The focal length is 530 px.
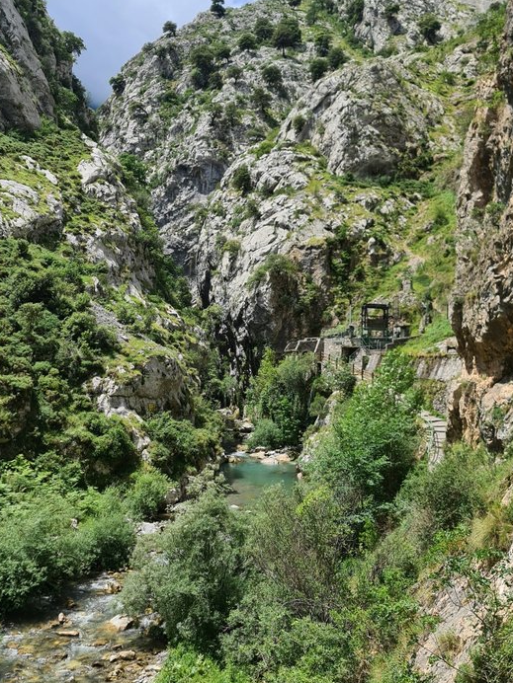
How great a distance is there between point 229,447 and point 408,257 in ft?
82.6

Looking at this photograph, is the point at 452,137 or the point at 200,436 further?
the point at 452,137

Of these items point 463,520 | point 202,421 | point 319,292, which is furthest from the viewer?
point 319,292

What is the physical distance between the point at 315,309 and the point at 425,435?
118 feet

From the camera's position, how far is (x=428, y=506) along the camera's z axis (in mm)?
12291

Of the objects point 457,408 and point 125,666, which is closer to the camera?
point 125,666

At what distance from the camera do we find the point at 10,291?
3125cm

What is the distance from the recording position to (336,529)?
47.2ft

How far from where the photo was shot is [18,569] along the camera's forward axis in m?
16.0

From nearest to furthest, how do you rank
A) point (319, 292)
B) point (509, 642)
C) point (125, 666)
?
point (509, 642), point (125, 666), point (319, 292)

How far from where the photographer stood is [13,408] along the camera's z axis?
25.1m

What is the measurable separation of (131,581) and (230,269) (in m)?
53.5

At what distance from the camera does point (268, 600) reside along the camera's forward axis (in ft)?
41.5

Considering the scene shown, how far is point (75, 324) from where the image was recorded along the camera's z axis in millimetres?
32309

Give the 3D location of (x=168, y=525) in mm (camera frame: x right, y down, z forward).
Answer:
(-2759, 5714, 16631)

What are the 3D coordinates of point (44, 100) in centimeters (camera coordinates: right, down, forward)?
(-2463, -2814, 6010)

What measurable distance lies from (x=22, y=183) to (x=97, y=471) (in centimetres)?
2759

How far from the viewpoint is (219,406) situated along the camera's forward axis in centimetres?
6087

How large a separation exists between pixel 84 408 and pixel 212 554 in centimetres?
1556

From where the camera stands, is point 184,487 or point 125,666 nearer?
point 125,666

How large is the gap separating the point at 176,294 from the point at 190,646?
48844mm

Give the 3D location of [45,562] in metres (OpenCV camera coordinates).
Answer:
(-6.86, 7.16, 17.16)

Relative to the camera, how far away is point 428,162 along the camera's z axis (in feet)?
207
